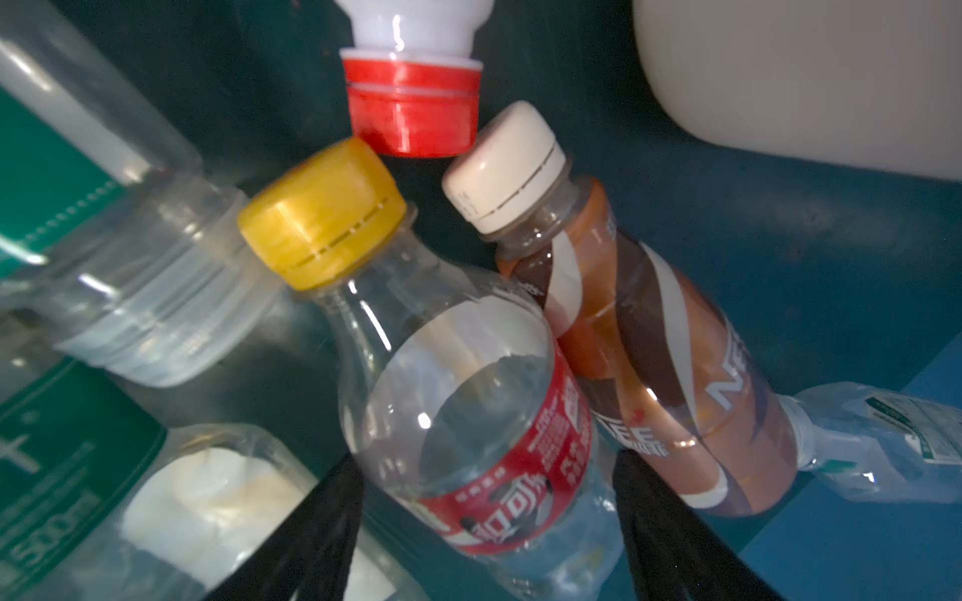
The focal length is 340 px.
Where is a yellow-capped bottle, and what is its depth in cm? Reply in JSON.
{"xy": [466, 416], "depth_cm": 7.4}
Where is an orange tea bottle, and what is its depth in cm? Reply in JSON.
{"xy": [679, 393], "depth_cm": 10.2}
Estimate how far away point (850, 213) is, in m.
0.20
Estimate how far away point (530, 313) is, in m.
0.09
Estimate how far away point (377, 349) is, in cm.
7.3
